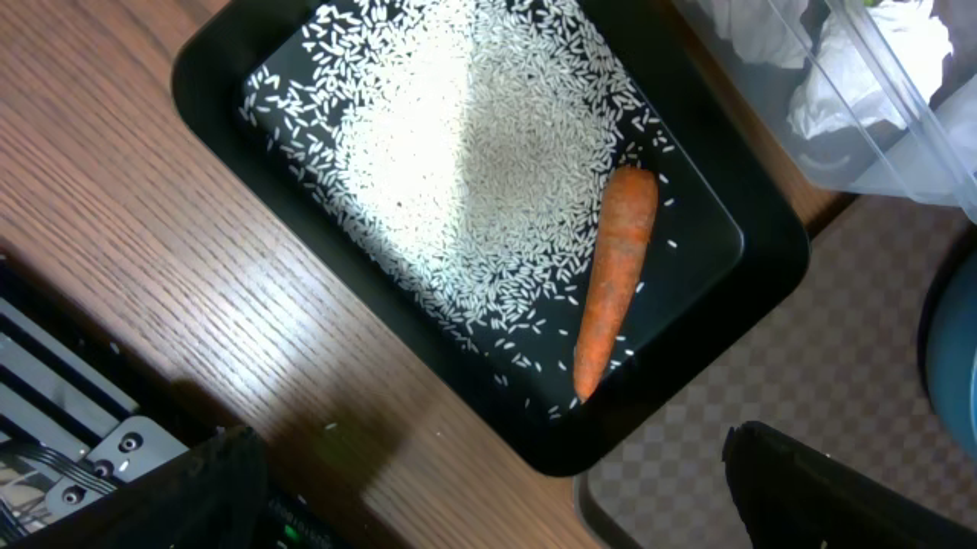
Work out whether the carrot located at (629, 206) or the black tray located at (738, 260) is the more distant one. the black tray
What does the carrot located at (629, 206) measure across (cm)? 2.3 centimetres
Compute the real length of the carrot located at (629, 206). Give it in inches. 4.7 inches
